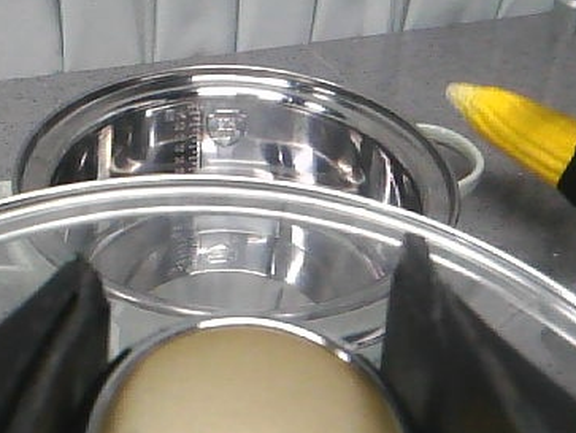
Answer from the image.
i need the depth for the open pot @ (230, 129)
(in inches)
around 20.5 in

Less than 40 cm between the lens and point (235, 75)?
no

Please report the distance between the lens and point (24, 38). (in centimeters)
around 73.0 cm

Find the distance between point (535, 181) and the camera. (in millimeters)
around 681 mm

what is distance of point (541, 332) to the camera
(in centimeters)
around 19.0 cm

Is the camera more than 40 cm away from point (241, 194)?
no

